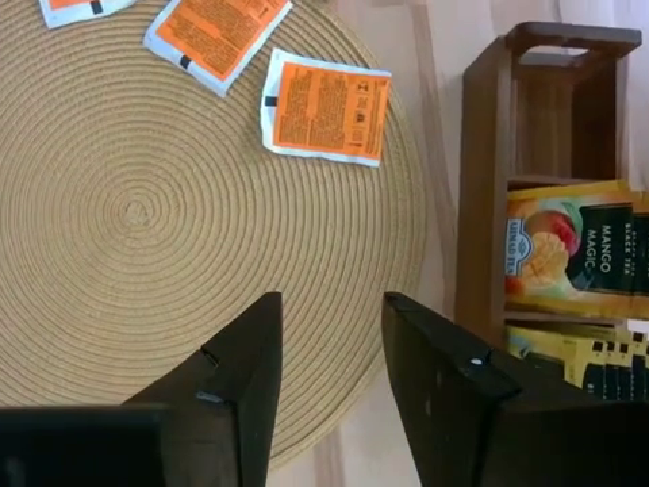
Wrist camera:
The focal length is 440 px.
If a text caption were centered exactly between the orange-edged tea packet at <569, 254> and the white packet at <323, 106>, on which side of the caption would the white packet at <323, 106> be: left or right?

Left.

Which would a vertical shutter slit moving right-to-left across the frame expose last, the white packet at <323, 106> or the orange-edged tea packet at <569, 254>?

The white packet.

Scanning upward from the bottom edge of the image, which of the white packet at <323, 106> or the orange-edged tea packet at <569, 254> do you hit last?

The white packet.

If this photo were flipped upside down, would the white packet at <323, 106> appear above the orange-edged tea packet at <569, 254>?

No.

